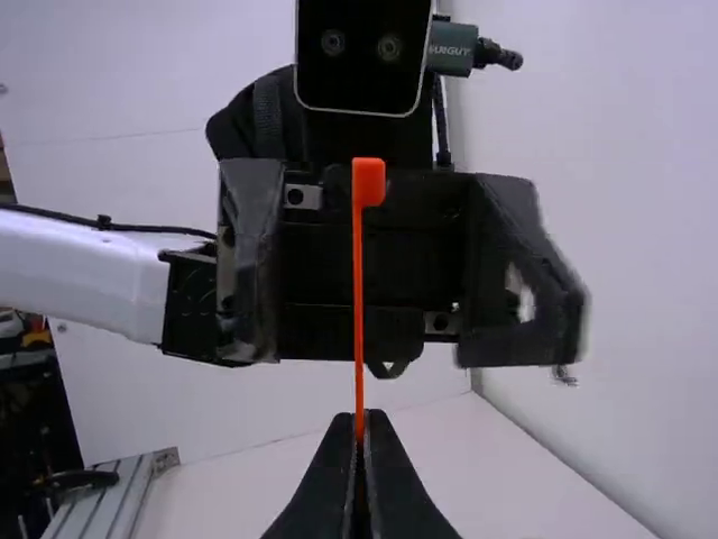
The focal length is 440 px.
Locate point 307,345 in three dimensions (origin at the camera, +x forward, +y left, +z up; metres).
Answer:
(0.157, 0.019, -0.025)

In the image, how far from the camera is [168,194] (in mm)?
761

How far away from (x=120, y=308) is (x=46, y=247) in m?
0.053

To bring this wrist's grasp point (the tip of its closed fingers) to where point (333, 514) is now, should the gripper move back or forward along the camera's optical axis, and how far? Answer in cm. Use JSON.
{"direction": "back", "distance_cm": 3.8}

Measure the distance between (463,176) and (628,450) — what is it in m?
0.612

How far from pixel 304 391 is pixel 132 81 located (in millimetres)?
628

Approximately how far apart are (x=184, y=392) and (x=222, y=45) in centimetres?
62.0

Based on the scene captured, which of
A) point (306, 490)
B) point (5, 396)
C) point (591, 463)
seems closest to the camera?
point (306, 490)

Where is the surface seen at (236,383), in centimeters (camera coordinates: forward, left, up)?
(82.7, 23.4, -20.5)

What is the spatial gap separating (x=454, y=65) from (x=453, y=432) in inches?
29.91

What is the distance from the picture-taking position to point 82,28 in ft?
2.292

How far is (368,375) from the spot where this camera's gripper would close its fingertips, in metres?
0.814

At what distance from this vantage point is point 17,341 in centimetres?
150.7

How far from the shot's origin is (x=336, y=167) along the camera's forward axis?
5.95 inches

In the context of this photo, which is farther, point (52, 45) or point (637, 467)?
point (52, 45)

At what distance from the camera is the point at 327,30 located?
14.1 cm

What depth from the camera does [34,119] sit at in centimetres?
69.9

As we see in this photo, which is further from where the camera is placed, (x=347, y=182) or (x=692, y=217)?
(x=692, y=217)

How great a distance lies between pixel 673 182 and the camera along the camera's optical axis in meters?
0.485

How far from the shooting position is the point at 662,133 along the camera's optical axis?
48.9 centimetres

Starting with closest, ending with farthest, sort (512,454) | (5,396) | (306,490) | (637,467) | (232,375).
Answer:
(306,490), (637,467), (512,454), (232,375), (5,396)

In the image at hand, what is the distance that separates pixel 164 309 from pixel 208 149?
608mm

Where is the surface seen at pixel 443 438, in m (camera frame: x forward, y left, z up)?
(0.797, -0.151, -0.297)

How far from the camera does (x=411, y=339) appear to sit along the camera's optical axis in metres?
0.159

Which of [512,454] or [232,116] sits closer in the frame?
[232,116]

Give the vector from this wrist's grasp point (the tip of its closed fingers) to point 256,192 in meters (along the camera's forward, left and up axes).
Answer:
(0.020, 0.028, 0.056)

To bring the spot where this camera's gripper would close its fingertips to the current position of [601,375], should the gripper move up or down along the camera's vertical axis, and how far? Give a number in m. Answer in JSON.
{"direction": "down", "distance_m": 0.109}
